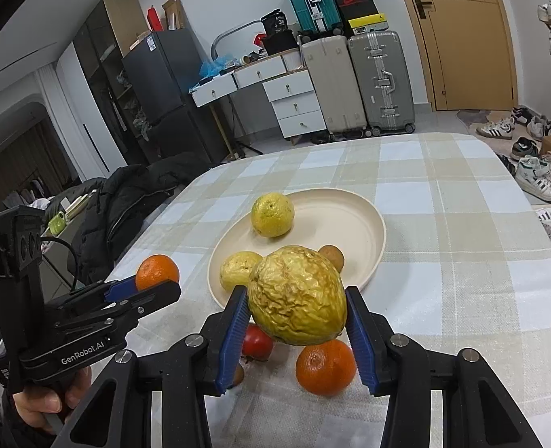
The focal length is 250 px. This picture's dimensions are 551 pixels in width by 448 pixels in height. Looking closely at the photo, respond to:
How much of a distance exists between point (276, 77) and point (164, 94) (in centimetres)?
108.7

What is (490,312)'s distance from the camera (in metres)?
0.140

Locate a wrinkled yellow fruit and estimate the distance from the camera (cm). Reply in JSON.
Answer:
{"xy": [298, 295], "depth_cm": 9.5}

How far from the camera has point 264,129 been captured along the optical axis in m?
2.389

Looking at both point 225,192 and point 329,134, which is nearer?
point 225,192

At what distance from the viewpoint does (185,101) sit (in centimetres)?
195.5

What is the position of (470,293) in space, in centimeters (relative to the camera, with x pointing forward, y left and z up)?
(16.4, -17.2, -6.1)

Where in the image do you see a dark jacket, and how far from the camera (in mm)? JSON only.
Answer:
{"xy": [131, 204], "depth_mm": 781}

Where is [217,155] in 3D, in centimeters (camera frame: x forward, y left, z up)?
(233.9, 57.5, 67.8)

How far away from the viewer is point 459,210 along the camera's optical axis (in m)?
0.242

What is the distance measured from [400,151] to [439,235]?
248mm

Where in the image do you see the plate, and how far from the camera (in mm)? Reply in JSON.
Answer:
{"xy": [365, 232], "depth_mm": 271}

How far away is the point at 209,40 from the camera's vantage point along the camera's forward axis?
188.7cm

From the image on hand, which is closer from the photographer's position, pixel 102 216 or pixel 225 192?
pixel 225 192

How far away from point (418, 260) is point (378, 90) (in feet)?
5.665

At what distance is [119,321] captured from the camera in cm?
12.6

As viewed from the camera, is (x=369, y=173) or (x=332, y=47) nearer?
(x=369, y=173)

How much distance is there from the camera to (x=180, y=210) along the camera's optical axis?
0.556 metres

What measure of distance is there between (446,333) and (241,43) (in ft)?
8.145

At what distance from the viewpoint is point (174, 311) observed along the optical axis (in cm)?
28.7
